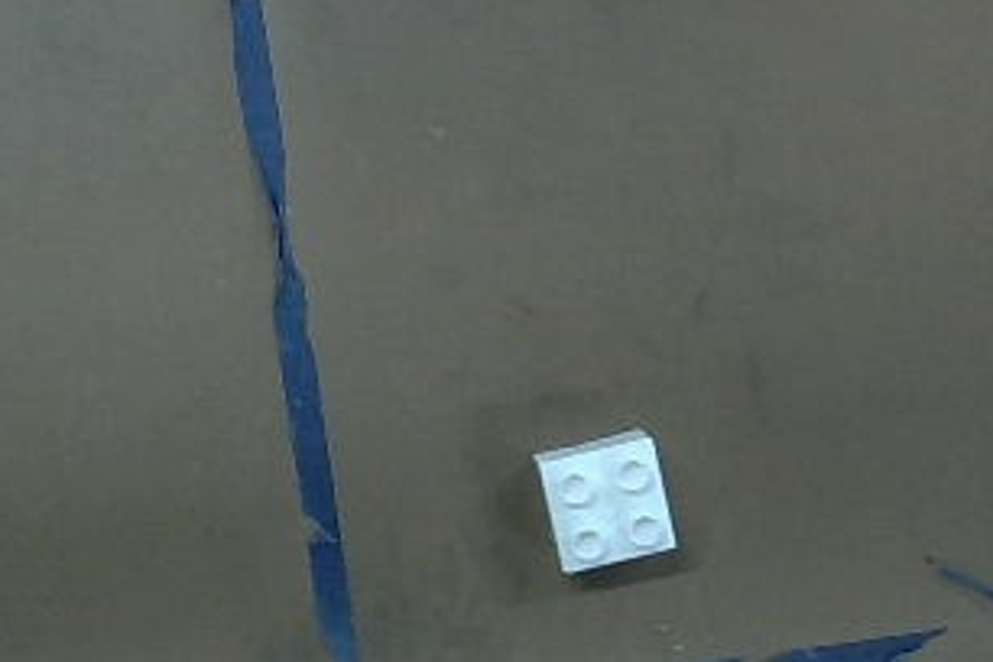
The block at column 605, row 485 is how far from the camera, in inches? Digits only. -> 16.2
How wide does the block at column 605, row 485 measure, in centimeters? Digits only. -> 3.2
